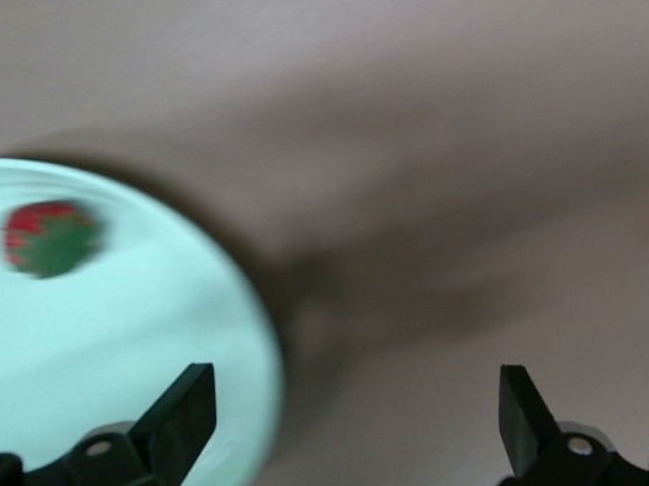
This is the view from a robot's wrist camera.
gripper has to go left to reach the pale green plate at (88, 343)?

yes

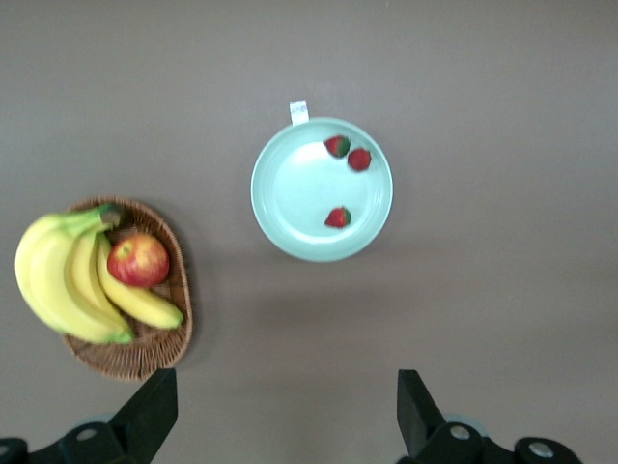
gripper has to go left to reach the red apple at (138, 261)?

yes

